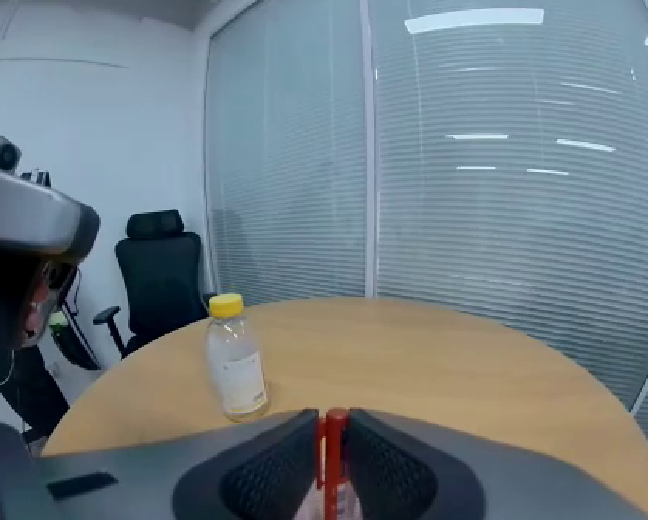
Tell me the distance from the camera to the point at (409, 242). 0.809 m
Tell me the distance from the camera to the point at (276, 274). 1.164 m
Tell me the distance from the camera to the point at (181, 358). 0.438 m
